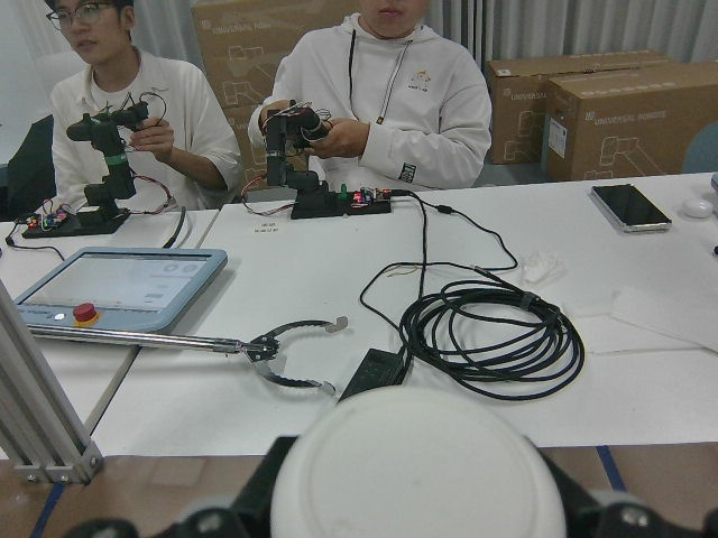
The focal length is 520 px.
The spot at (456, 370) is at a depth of 0.630 m.
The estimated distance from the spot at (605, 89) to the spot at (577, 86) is 0.125 m.
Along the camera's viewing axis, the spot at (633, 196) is 0.938 m out.
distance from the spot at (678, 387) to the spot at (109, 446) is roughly 0.646 m
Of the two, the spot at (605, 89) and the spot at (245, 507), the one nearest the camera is the spot at (245, 507).
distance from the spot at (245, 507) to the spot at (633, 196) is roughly 0.987 m
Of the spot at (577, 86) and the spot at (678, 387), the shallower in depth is the spot at (678, 387).
